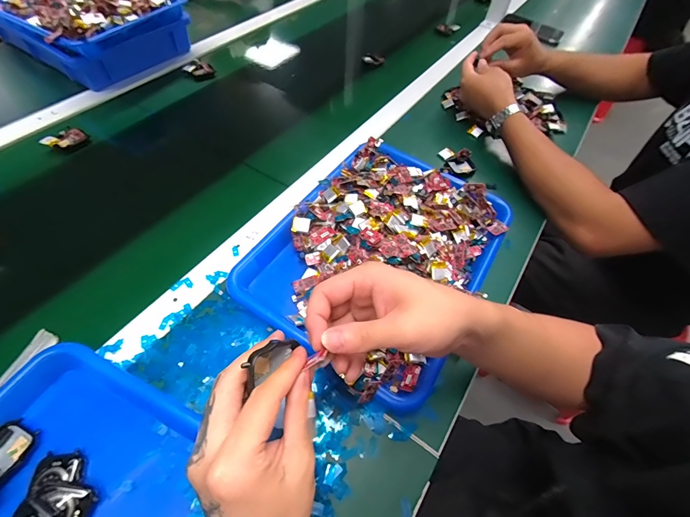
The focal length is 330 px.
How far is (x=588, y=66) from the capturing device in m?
0.66

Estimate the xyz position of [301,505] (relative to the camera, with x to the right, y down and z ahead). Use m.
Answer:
(-0.026, 0.147, 0.197)

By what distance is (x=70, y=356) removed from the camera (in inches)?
12.32

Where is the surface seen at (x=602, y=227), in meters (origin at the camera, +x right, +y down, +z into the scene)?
(0.336, -0.041, 0.432)

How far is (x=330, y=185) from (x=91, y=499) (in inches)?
15.62

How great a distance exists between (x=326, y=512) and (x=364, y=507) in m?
0.03

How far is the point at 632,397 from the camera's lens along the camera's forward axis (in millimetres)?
276

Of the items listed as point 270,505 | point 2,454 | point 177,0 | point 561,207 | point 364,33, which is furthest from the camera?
point 364,33

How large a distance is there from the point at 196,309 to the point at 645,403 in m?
0.43

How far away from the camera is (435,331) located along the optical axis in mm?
227

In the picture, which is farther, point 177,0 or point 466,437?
point 177,0

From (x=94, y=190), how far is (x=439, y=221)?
0.82 metres

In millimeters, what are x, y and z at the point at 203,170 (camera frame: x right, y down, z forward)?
(-330, -206, 772)

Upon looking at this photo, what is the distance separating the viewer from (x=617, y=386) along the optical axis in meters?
0.29

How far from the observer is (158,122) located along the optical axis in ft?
2.29

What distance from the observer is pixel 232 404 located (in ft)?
0.66

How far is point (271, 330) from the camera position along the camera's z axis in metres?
0.37

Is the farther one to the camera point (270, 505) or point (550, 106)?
point (550, 106)

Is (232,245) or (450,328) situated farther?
(232,245)

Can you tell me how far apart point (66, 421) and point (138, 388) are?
0.230 feet

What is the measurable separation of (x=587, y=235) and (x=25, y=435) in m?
0.66

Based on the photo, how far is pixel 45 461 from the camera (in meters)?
0.28

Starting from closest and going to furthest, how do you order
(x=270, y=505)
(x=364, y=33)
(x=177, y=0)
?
(x=270, y=505)
(x=177, y=0)
(x=364, y=33)
